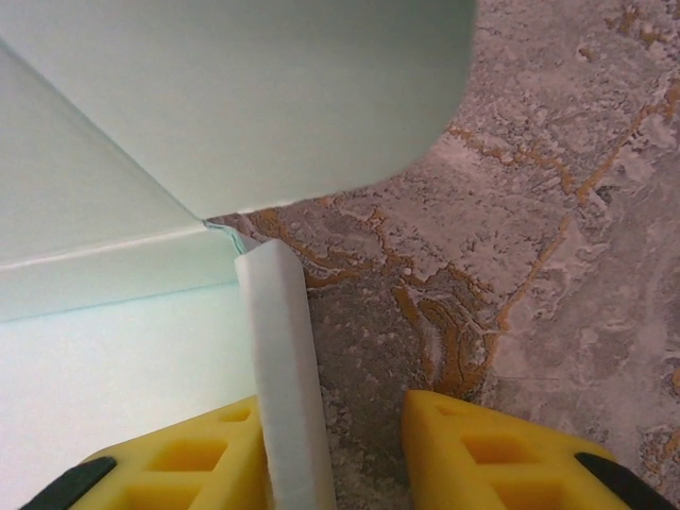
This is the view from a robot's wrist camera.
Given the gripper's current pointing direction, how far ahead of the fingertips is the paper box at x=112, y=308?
2.6 centimetres in the pointing direction.

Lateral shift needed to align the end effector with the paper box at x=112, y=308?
Approximately 6.3 centimetres left.

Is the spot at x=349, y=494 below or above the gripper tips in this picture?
In the picture, the spot at x=349, y=494 is below the gripper tips.

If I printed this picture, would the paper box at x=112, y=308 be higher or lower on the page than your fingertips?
The paper box at x=112, y=308 is higher in the picture.

